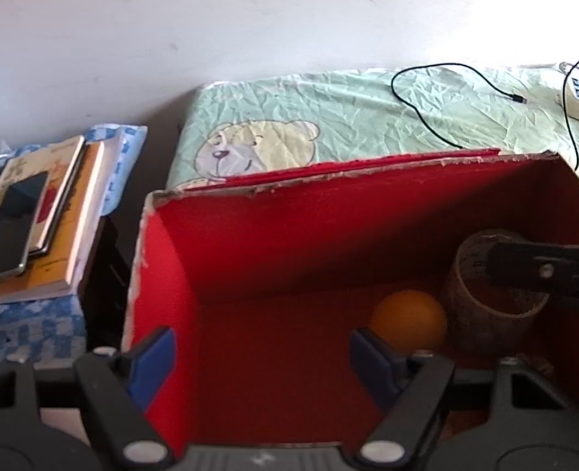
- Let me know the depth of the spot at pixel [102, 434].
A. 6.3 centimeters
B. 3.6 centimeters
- A.
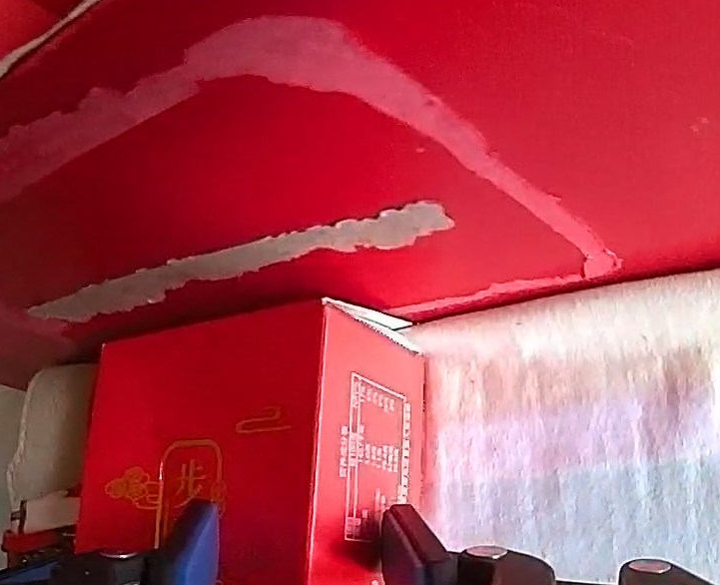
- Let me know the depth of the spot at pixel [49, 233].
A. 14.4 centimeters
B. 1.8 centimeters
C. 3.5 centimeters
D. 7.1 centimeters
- A.
